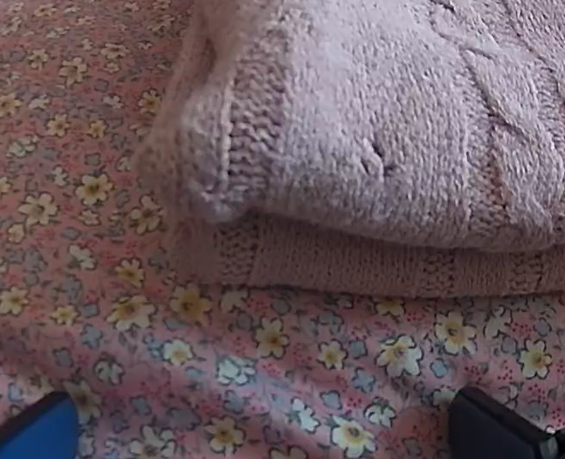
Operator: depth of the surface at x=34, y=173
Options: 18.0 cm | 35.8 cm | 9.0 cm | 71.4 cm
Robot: 18.0 cm
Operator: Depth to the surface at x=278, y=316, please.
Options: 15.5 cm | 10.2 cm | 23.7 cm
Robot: 15.5 cm
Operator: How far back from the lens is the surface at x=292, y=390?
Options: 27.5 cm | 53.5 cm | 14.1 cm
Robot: 14.1 cm
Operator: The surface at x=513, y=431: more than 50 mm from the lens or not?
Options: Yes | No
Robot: Yes
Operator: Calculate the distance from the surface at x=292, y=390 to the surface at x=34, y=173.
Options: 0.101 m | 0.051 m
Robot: 0.101 m
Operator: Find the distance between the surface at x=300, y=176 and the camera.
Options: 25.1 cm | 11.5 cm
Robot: 11.5 cm
